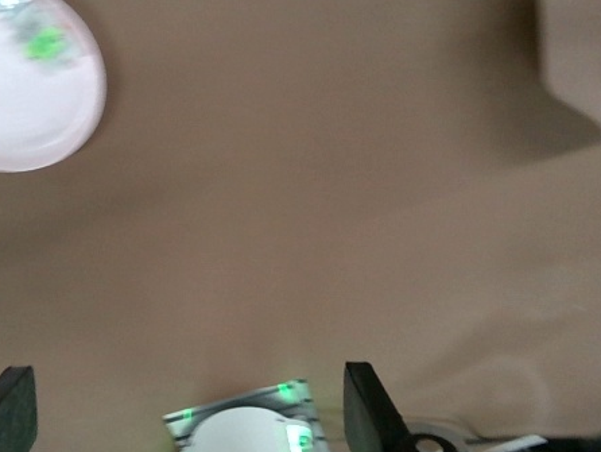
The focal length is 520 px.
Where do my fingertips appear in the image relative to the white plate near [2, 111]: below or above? below
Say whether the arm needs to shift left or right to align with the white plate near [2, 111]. left
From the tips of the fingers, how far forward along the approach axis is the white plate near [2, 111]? approx. 13.9 in
